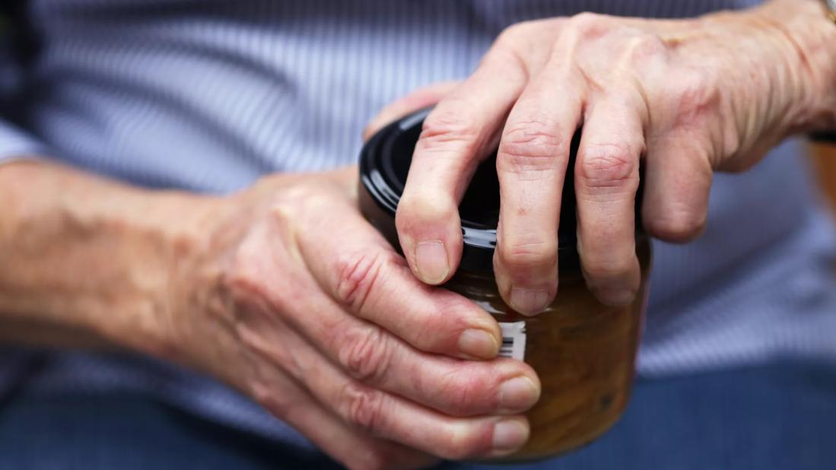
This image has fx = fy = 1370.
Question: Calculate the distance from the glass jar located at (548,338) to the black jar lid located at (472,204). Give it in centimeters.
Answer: around 4.0 centimeters

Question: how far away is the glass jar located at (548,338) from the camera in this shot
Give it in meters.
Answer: around 0.334 meters

